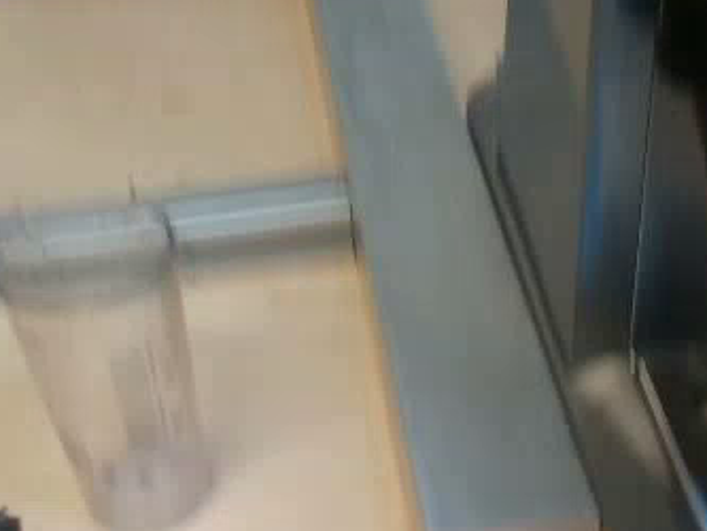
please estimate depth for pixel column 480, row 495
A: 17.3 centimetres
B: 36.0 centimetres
B

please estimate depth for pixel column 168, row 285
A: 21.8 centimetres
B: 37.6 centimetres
B

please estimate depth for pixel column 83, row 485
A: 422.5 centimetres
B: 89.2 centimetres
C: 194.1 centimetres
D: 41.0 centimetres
D

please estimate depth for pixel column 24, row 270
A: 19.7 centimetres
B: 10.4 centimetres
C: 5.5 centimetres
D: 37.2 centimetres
D

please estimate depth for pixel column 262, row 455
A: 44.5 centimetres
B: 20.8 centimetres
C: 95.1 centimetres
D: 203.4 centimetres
A

